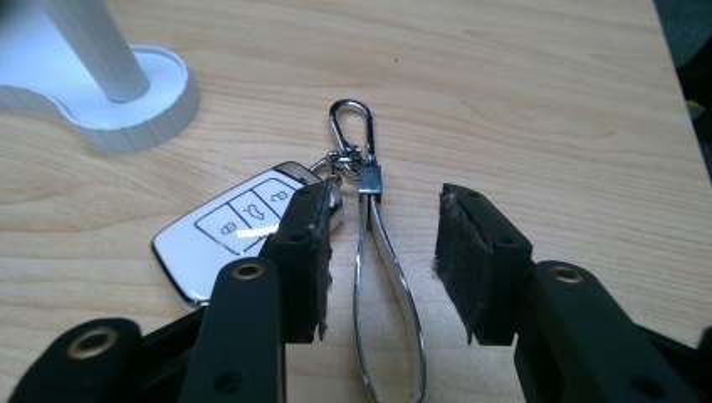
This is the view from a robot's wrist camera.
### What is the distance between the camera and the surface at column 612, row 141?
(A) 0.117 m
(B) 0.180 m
(B) 0.180 m

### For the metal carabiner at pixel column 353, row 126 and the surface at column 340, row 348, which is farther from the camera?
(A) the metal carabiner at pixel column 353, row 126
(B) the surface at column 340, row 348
(A) the metal carabiner at pixel column 353, row 126

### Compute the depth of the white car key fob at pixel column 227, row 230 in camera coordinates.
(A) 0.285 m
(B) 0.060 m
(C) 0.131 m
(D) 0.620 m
(C) 0.131 m

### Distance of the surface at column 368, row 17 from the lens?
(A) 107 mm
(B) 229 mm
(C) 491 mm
(B) 229 mm

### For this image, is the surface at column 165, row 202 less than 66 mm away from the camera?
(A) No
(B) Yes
(A) No

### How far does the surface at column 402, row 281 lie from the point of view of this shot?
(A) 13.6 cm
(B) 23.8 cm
(A) 13.6 cm

